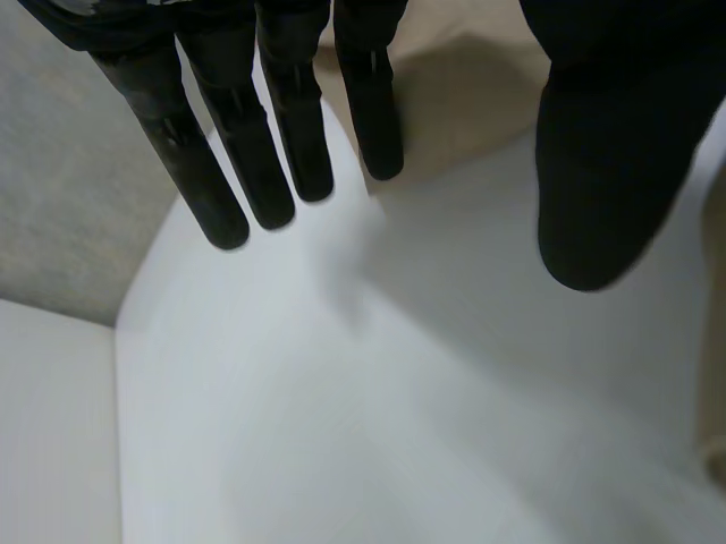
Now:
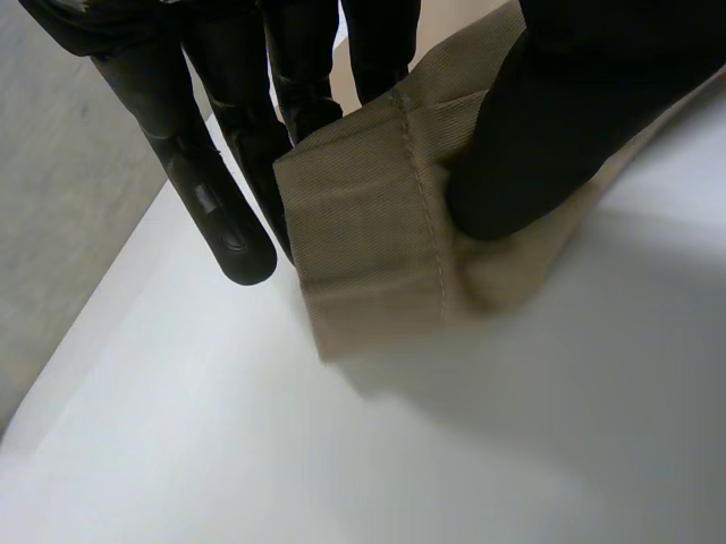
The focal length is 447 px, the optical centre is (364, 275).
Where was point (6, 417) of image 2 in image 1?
[118, 302]
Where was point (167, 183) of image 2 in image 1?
hidden
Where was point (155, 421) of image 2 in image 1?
[243, 294]
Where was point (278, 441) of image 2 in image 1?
[338, 300]
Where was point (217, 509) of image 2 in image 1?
[295, 348]
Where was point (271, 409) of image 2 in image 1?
[333, 279]
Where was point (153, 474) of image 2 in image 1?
[245, 331]
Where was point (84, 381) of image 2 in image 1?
[180, 271]
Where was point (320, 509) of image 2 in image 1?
[368, 340]
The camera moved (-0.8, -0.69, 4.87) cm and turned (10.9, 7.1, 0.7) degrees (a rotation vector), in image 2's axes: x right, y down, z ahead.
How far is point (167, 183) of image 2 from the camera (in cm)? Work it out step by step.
Match in image 1: hidden, so can't triangulate
Estimated depth ≈ 49.4 cm
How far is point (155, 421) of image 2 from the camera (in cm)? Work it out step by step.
Match in image 1: (243, 294)
Lens distortion: small
Corrected for the turn = (243, 294) rotated by (-10.9, -7.1, -0.7) degrees = (177, 386)
Disparity in y = 386 - 421 = -35 px
Pixels from centre = 386 - 275 = 111 px
Depth = (focal length * move down - pixels from centre * move ahead) / disparity = (447 * (-0.69) - 111 * 4.87) / (-35) = (-308.43 - 540.57) / (-35) = -849 / (-35) = 24.3 cm
